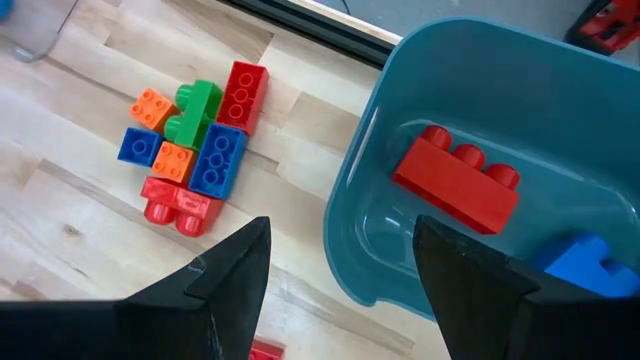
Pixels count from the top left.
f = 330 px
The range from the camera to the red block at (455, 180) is 26 cm.
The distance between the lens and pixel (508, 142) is 29 cm.
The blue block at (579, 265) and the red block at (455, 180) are 11 cm apart.
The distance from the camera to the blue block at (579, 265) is 25 cm.
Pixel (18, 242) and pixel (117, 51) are 21 cm apart.
